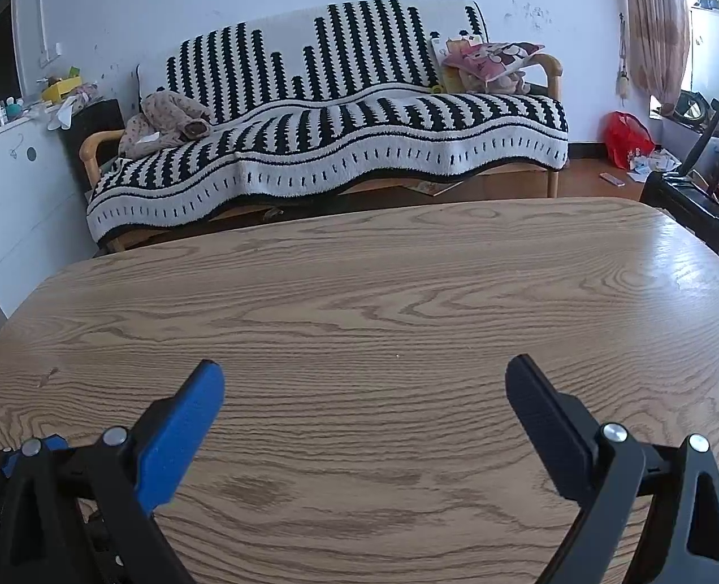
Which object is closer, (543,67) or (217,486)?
(217,486)

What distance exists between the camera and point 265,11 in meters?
1.173

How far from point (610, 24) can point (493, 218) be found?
2.201 m

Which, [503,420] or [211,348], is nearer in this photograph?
[503,420]

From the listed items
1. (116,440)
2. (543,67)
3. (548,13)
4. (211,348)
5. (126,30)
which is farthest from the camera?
(548,13)

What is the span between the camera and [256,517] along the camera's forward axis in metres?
0.184

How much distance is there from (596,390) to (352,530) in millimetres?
201

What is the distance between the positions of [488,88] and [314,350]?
1.156 metres

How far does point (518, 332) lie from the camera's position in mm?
278

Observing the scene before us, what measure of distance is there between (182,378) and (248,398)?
0.250ft

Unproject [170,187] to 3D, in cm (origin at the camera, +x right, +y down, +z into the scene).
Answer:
(-57.4, -30.4, 90.4)

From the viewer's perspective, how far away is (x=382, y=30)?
3.831 ft

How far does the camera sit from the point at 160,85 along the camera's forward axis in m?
1.169

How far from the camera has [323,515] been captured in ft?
0.603

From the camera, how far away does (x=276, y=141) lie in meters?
0.904

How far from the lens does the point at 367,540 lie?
16.8cm

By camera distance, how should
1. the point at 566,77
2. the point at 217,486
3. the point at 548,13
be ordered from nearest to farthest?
1. the point at 217,486
2. the point at 548,13
3. the point at 566,77

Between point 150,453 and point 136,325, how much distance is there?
36.0cm

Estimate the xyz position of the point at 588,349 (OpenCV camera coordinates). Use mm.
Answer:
(193, 53, 246)

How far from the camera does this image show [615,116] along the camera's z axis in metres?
1.556

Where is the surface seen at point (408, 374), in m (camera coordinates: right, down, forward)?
(0.038, 0.064, 0.265)

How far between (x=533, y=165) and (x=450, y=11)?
850 millimetres

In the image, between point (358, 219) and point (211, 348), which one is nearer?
point (211, 348)
